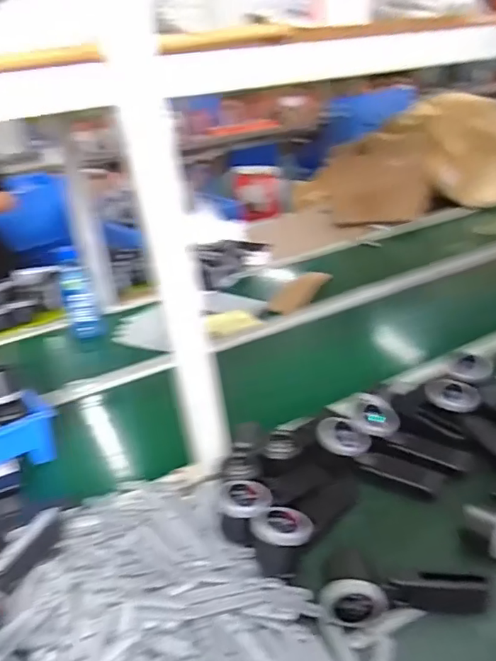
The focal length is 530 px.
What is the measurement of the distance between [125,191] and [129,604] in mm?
906

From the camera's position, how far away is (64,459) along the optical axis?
84.8cm

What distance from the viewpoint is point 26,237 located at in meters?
2.123

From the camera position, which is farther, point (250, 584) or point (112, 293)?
point (112, 293)

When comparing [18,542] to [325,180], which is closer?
[18,542]

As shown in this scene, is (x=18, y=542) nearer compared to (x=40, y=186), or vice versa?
(x=18, y=542)

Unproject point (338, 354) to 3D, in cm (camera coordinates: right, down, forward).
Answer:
(39.2, 10.6, 229.3)

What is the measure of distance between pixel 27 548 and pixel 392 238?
1546 mm

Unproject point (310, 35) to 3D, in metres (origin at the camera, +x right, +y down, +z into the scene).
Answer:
(0.077, -0.367, 0.657)

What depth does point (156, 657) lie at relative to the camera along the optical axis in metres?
0.512

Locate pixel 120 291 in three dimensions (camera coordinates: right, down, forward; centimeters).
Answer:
(-31.3, -9.5, 129.9)

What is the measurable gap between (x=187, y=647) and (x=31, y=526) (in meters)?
0.244

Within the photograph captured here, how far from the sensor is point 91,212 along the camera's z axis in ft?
4.073

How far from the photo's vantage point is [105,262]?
4.199ft

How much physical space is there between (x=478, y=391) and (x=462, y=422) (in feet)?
0.241

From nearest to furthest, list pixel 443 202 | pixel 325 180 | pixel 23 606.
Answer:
pixel 23 606 → pixel 443 202 → pixel 325 180

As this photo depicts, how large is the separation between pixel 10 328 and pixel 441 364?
995mm

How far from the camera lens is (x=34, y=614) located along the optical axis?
1.869 ft

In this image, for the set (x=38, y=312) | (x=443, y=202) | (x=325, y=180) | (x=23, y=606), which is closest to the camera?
(x=23, y=606)

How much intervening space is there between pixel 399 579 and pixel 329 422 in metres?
0.233

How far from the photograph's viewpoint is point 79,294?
1.244 m

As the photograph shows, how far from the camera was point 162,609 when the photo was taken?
0.563 metres

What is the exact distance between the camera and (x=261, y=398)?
252.3 cm
